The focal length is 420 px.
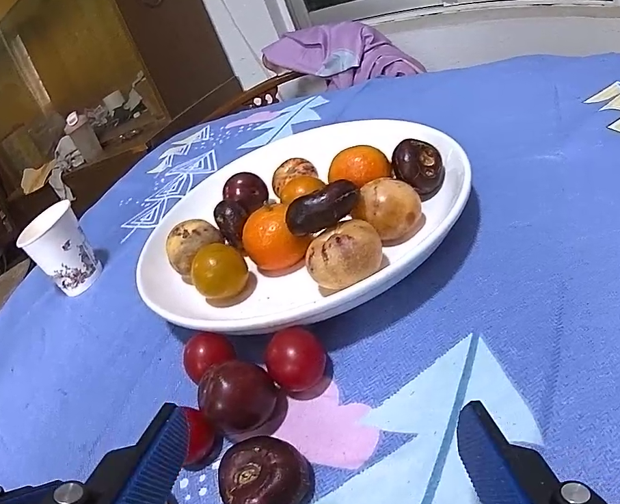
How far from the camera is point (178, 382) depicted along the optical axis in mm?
247

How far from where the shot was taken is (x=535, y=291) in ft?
0.68

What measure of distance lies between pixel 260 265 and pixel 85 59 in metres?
1.41

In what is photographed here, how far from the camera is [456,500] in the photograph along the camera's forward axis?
0.460 feet

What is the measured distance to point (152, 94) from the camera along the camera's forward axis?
118.0 cm

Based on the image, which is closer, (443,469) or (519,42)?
(443,469)

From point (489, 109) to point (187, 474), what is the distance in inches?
16.55

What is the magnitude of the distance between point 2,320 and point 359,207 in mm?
448

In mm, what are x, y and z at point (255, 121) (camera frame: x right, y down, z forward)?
(-79, -192, 593)

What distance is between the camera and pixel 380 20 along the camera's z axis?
4.157ft

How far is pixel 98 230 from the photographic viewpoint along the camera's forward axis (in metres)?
0.51

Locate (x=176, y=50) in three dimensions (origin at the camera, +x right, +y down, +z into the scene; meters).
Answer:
(-0.436, -0.663, 1.216)

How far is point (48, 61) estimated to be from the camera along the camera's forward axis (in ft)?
4.17

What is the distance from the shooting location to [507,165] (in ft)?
1.02

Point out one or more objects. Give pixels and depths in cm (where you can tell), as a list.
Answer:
- white oval plate (430, 228)
- paper cup (61, 248): 36.8 cm
- wrinkled dark purple fruit (264, 480): 15.7 cm

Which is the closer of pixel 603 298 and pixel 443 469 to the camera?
pixel 443 469

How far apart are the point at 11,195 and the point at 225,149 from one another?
1.61 m
